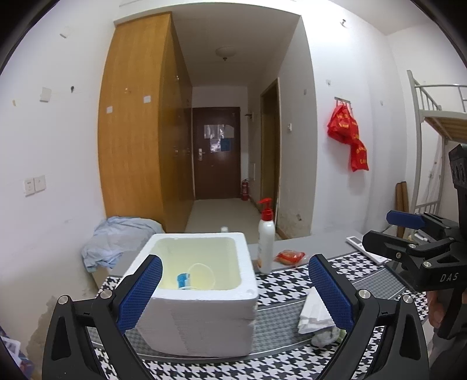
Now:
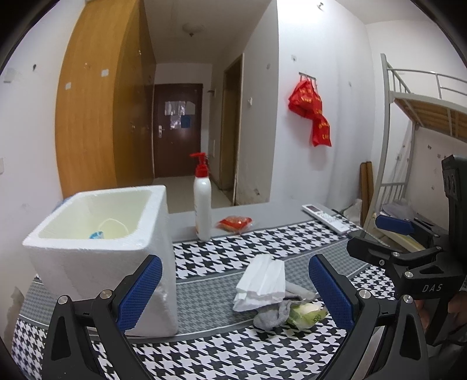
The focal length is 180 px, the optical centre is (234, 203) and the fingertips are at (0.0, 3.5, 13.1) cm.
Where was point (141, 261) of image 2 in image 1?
[251, 306]
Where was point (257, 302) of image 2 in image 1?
[316, 326]
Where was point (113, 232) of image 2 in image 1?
[201, 275]
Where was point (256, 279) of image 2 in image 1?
[316, 308]
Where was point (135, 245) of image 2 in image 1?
[247, 295]
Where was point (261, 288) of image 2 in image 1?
[319, 315]
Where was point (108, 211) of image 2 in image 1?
[190, 255]
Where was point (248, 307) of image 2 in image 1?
[309, 330]
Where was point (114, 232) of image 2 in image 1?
[202, 275]
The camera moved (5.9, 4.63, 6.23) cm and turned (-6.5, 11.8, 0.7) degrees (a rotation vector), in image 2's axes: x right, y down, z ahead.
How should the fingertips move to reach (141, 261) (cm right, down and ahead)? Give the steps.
Match in image 1: (251, 306)
Lens distortion: too large to triangulate
Depth ≈ 13.0 cm
Right of the camera ≈ -7.8 cm
Down from the camera ≈ 4.9 cm
From the fingertips = (right, down, depth) − fingertips = (-7.8, 4.9, 13.0) − (0.0, 3.5, 13.1) = (-7.8, 1.4, -0.1) cm
If I closed now, would that point be between the fingertips? no
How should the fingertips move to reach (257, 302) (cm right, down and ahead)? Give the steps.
Match in image 1: (316, 326)
Lens distortion: too large to triangulate
Depth ≈ 21.3 cm
Right of the camera ≈ 3.0 cm
Down from the camera ≈ 13.2 cm
From the fingertips = (right, down, depth) − fingertips = (3.0, 13.2, 21.3) − (0.0, 3.5, 13.1) = (3.0, 9.7, 8.2) cm
If I closed now, would that point be between the fingertips? no
